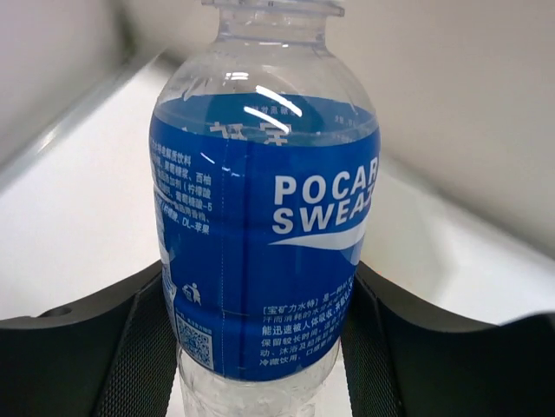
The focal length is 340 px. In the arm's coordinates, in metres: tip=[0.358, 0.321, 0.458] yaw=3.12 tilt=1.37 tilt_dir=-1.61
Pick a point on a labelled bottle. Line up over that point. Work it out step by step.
Labelled bottle: pixel (264, 132)
Going straight down, the gripper lands at: (263, 251)
Error right in the image ~ -0.001 m
Error up in the image ~ -0.005 m (measured parallel to the ground, though from here the point appears above the landing spot)
Image right, in the arm's axes = (cos(yaw), sin(yaw)) = (cos(3.12), sin(3.12)) = (-1.000, 0.022)
Image up, in the arm's axes = (-sin(yaw), cos(yaw)) = (-0.022, -1.000)
Move = error right * image right + error up * image up = -0.001 * (-1.000, 0.022) + (-0.005) * (-0.022, -1.000) = (0.001, 0.005) m
New position = tip + move = (0.358, 0.321) + (0.001, 0.005) = (0.359, 0.326) m
Length of the move = sqrt(0.001**2 + 0.005**2) = 0.005 m
Already lined up (within 0.02 m)? 0.005 < 0.02, so yes
